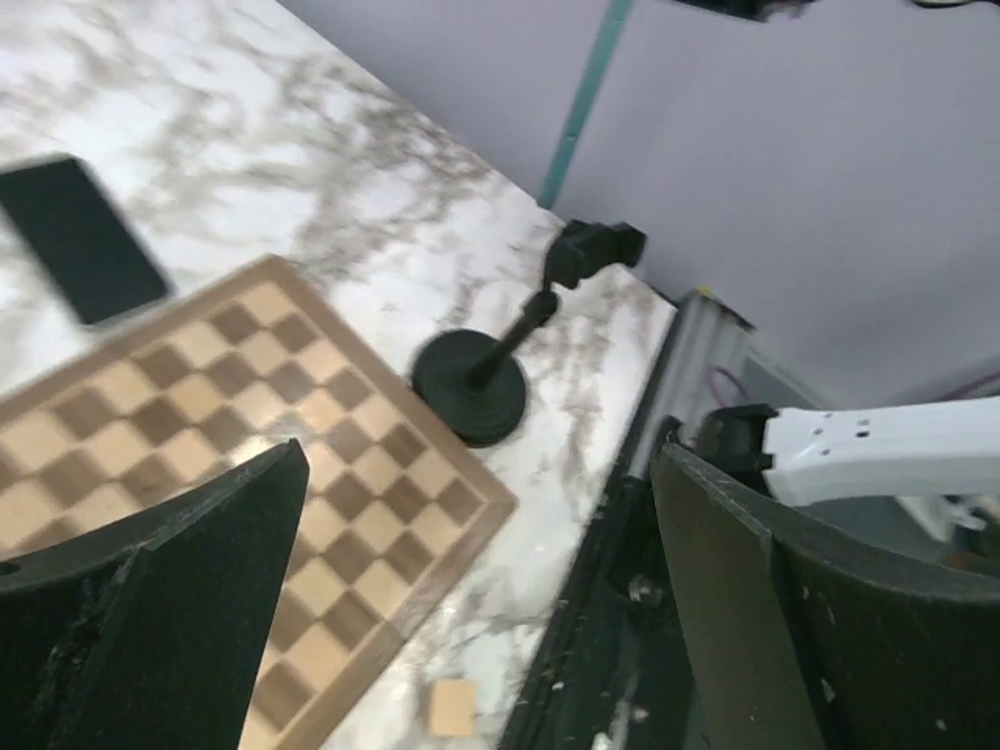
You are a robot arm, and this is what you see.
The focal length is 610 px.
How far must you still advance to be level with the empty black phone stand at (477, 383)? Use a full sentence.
The empty black phone stand at (477, 383) lies ahead of the gripper tips, along the gripper axis, by 259mm.
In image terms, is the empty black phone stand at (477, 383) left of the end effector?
yes
